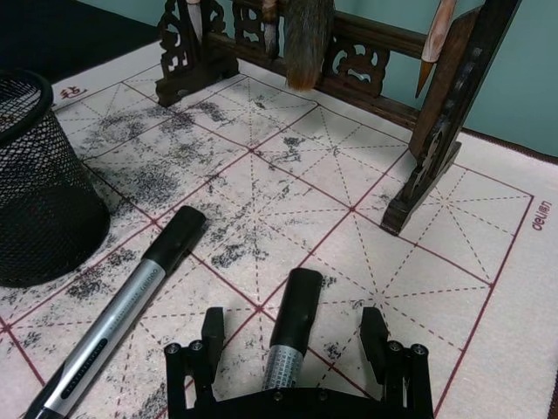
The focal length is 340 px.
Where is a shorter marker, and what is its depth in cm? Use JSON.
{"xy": [292, 327], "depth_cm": 17.1}
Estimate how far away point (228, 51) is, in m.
0.30
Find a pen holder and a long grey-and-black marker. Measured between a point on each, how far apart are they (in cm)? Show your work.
Pen holder: pixel (35, 183), depth ≈ 17.3 cm
Long grey-and-black marker: pixel (123, 309), depth ≈ 18.1 cm
Gap across the image ≈ 7.8 cm
Depth gap = 18.1 − 17.3 = 0.8 cm
Total distance = √(gap across the image² + depth gap²) = √(7.8² + 0.8²) = 7.8 cm
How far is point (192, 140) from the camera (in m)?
0.30
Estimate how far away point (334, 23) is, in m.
0.22
